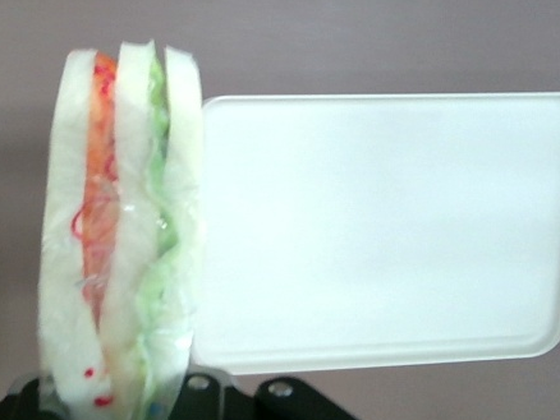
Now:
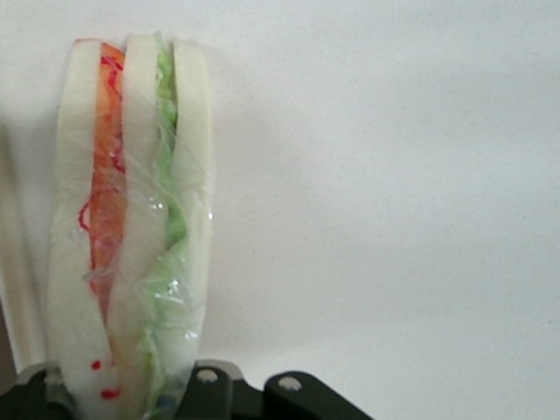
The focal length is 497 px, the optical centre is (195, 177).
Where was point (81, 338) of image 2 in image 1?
moved
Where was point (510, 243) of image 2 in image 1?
[422, 251]
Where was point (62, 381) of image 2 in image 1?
on the gripper
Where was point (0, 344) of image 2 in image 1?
hidden
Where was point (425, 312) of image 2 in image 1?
[381, 281]
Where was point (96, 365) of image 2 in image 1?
moved
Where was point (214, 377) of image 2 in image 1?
on the gripper
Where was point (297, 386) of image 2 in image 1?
on the gripper
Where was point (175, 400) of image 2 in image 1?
on the gripper
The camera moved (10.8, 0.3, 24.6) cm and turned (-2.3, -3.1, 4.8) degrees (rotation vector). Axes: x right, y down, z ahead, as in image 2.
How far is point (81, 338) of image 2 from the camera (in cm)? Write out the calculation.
Same point in image 1: it moved, so can't triangulate
Depth ≈ 12.1 cm
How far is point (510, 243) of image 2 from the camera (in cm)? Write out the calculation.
Same point in image 1: (422, 251)
Lens distortion: small
Corrected for the turn = (422, 251) rotated by (2.3, 3.1, -4.8) degrees = (459, 212)
Shift in x = 459 - 510 = -51 px
Pixels from centre = 459 - 195 = 264 px
Depth = (focal length × move right - pixels from centre × move ahead) / shift = (497 × 10.8 - 264 × 24.6) / (-51) = (5367.6 - 6494.4) / (-51) = -1126.8 / (-51) = 22.1 cm
